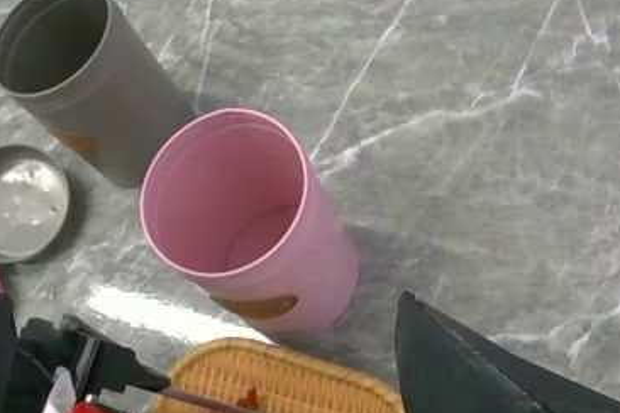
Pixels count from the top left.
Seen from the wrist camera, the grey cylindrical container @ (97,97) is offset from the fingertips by 9.0 centimetres to the left.
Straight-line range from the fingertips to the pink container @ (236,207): 35.7 centimetres.
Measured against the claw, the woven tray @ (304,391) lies right.
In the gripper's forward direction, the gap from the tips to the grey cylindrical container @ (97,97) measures 30.2 centimetres.
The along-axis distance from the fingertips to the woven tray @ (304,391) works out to 13.0 centimetres.
